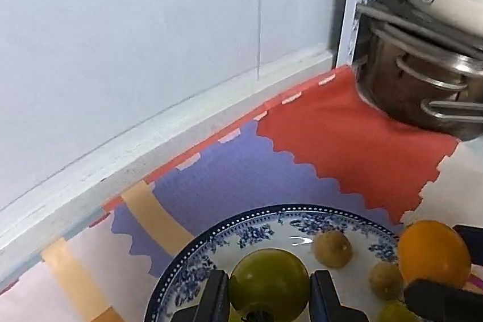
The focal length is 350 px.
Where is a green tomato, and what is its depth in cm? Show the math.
Pixel: (271, 284)
Edges: (242, 258), (298, 316)
Size in pixels = sqrt((298 - 242)^2 + (316 - 258)^2) = 81 px
Real size: about 2.7 cm
Distance = focal length * real size / size in pixels = 350 * 2.7 / 81 = 11.7 cm
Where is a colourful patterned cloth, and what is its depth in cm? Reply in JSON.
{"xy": [315, 146], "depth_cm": 36.1}
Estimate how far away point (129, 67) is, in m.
0.246
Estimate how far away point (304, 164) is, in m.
0.343
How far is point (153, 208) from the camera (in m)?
0.293
